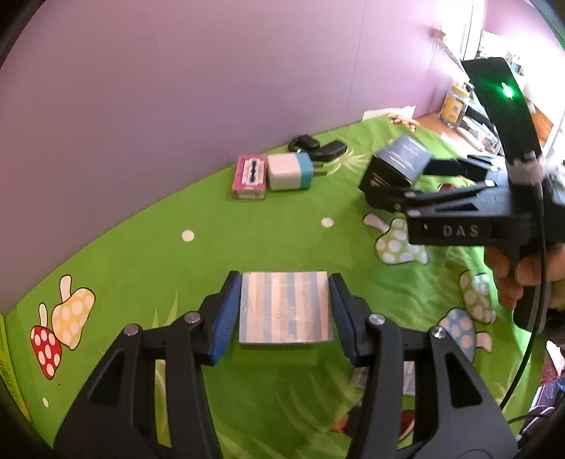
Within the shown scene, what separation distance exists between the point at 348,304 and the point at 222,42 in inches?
7.63

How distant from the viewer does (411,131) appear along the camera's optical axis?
31.1cm

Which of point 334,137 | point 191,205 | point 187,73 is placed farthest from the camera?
point 334,137

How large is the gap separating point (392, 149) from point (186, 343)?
18.7 centimetres

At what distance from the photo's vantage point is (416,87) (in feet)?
1.254

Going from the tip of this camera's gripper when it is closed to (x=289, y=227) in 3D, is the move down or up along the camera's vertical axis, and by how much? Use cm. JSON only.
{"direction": "up", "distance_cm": 3.2}

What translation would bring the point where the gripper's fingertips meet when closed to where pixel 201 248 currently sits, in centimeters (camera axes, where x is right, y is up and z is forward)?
(-6.2, 1.7, 2.4)

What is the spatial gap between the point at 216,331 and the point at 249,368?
0.179 feet

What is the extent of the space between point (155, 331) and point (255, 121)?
0.195 metres

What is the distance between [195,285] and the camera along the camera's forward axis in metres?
0.136

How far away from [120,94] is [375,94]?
0.355 metres

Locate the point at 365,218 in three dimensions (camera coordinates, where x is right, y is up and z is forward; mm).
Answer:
(69, 5, 179)

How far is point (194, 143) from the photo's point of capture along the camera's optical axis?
169mm

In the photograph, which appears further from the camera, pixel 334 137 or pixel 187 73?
pixel 334 137

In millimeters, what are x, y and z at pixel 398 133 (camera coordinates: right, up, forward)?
(188, 150, 304)

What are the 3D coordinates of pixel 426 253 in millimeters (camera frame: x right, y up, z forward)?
(118, -25, 155)

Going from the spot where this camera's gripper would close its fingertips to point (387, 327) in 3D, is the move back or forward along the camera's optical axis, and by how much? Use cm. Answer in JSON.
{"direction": "back", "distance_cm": 6.0}

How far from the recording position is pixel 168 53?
0.100 meters

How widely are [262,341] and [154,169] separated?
0.511 feet

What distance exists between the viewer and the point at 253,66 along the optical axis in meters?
0.153

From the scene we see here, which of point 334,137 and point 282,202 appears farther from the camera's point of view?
point 334,137

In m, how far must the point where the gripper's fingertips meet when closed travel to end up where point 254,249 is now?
0.038

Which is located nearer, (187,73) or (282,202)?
(187,73)

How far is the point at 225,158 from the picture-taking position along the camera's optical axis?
203 mm

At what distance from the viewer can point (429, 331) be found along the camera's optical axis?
0.066m

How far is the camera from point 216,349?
0.227 feet

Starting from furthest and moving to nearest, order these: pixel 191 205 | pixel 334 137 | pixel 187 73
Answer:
pixel 334 137, pixel 191 205, pixel 187 73
